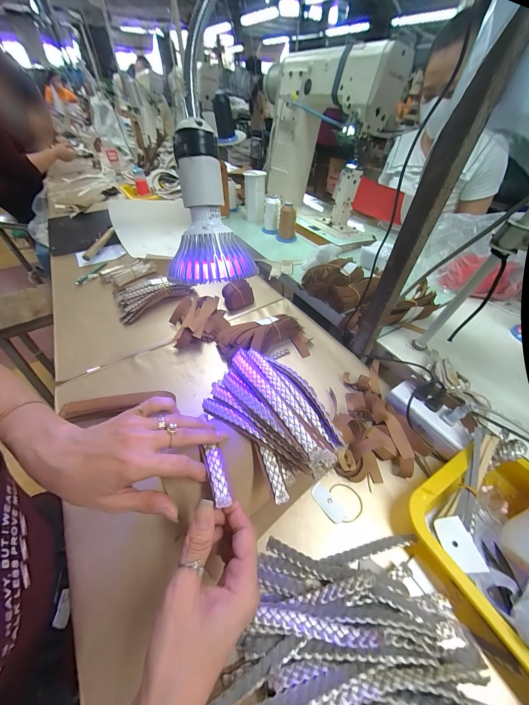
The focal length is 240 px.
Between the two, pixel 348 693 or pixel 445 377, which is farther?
pixel 445 377

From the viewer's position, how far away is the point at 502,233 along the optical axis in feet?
1.072

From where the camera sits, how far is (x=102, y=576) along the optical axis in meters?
0.287

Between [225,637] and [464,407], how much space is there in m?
0.389

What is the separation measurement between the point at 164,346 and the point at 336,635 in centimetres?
48.9

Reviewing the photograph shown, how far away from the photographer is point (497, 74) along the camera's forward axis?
0.215 m

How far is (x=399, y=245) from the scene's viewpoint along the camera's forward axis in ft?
1.163

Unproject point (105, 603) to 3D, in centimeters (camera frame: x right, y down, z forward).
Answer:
(-18.0, 28.3, 27.3)

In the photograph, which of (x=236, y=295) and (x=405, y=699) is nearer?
(x=405, y=699)

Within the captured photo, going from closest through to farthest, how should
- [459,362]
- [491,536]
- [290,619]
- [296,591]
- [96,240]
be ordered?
[290,619]
[296,591]
[491,536]
[459,362]
[96,240]

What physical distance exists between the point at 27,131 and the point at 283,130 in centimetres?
150.4

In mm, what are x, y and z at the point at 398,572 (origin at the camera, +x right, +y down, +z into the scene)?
(150, 245, 270)

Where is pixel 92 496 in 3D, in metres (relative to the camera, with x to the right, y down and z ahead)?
(-0.146, 0.122, 0.205)

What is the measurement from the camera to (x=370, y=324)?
451 mm

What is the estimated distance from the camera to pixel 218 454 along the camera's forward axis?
0.817 ft

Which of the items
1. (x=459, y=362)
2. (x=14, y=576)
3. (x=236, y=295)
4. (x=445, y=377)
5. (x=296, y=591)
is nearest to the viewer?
(x=14, y=576)

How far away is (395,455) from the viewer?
14.21 inches

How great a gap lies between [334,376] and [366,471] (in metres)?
0.174

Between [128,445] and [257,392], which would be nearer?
[128,445]

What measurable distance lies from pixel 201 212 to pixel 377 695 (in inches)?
17.32

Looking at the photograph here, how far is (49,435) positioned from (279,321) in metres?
0.397

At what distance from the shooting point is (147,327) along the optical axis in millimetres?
565

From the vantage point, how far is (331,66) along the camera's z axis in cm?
66.3
